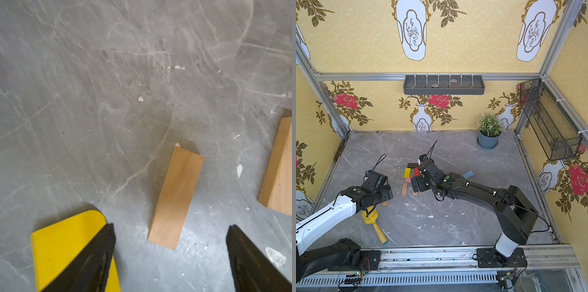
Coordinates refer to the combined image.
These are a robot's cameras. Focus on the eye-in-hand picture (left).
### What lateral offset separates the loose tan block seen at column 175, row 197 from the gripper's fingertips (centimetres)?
0.6 centimetres right

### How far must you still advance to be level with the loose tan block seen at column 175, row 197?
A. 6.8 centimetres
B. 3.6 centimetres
B. 3.6 centimetres

